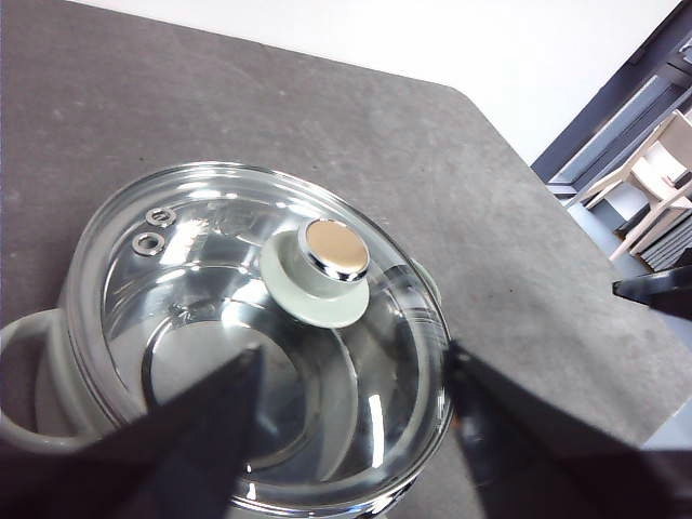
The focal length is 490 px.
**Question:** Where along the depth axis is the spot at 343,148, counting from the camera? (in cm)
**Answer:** 70 cm

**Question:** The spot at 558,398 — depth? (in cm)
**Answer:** 58 cm

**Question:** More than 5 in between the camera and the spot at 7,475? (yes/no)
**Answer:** no

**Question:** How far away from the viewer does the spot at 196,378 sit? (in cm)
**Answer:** 35 cm

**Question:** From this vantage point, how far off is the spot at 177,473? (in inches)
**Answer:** 3 in

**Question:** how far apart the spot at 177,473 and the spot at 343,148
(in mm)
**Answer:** 648 mm

